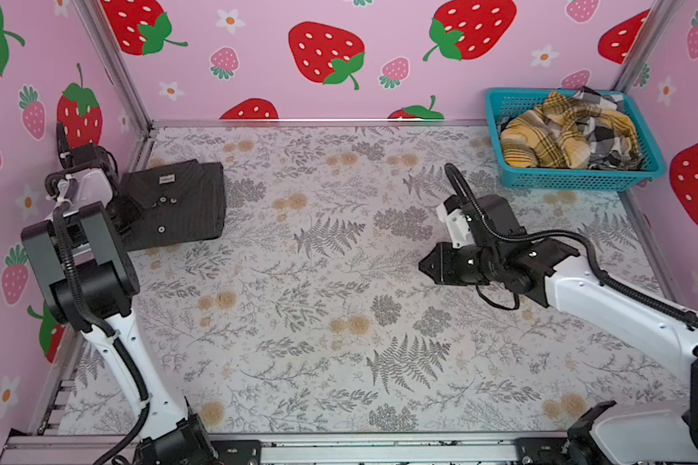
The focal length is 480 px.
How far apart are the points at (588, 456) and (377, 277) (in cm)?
44.5
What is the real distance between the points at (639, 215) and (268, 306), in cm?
86.8
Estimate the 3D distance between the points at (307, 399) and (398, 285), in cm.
26.9
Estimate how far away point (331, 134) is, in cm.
121.5
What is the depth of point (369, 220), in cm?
105.6
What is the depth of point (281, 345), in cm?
88.0
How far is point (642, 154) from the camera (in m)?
1.064
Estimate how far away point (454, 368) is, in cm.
85.4
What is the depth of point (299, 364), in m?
0.858
